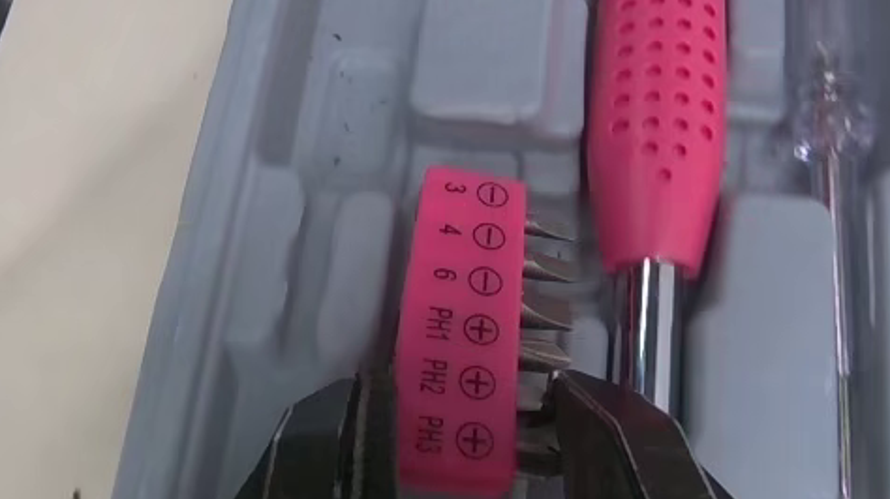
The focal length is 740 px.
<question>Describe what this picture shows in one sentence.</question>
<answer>A gripper's dark fingers are at a pink holder of screwdriver bits in a grey molded tool tray, with a pink-handled tool and a thin clear-handled screwdriver to the right.</answer>
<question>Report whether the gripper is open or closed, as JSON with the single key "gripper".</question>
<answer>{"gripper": "open"}</answer>
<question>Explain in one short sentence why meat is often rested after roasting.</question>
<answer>Resting lets the juices settle so that less is lost when the meat is cut.</answer>
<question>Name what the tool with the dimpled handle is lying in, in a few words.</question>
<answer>a grey molded tray</answer>
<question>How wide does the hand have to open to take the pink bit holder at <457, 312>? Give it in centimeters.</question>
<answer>I'd say 1.7 centimeters.</answer>
